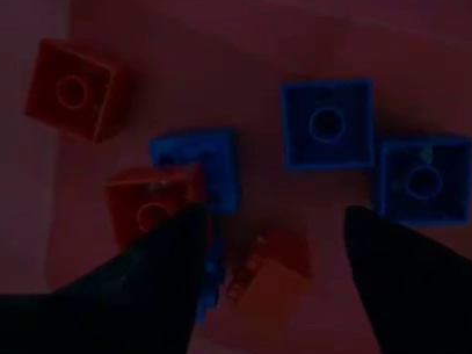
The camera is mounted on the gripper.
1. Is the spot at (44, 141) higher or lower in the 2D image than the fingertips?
Higher.
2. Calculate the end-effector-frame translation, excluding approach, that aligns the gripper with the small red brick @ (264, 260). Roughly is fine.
0 centimeters left, then 3 centimeters down.
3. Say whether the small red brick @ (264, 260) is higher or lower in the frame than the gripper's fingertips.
Lower.
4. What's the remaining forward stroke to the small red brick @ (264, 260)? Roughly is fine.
2 centimeters.
